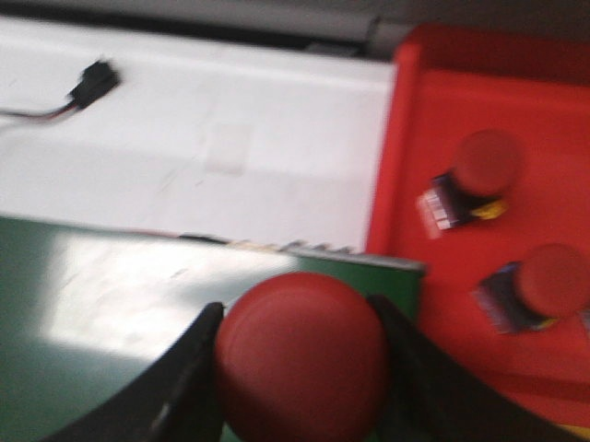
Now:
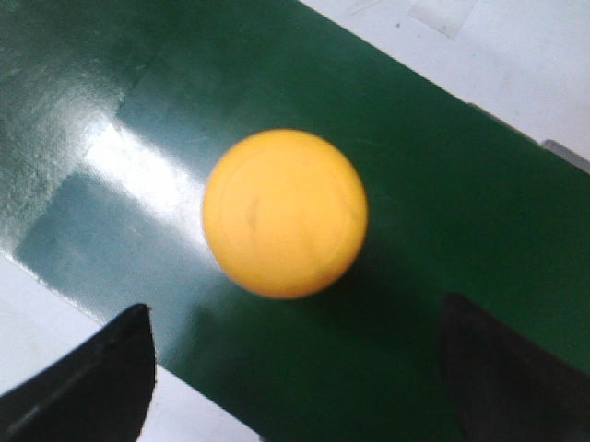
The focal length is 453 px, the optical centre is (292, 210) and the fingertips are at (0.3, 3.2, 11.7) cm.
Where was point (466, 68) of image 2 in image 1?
[259, 191]
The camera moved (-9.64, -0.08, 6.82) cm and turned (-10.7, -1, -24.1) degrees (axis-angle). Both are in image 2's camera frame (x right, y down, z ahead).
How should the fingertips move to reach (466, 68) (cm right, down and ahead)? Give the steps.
Match in image 1: (259, 191)
Lens distortion: small
With the camera's turn undone = (259, 191) rotated by (10.7, 1, 24.1) degrees = (295, 97)
Shift in x = 295 - 466 = -171 px
Pixels from centre = 295 - 292 = 3 px
Depth = (focal length × move right - pixels from centre × move ahead) / shift = (453 × (-9.64) - 3 × 6.82) / (-171) = (-4366.92 - 20.46) / (-171) = -4387.38 / (-171) = 25.7 cm
Right of the camera = (x - centre x) × depth / focal length = (466 - 292) × 25.7 / 453 = 9.9 cm
Down from the camera = (y - centre y) × depth / focal length = (68 - 210) × 25.7 / 453 = -8.1 cm
Offset = (right, down, depth) - fingertips = (9.9, -8.1, 25.7) - (0.3, 3.2, 11.7) = (9.6, -11.3, 14.0) cm
Between the fingers? no
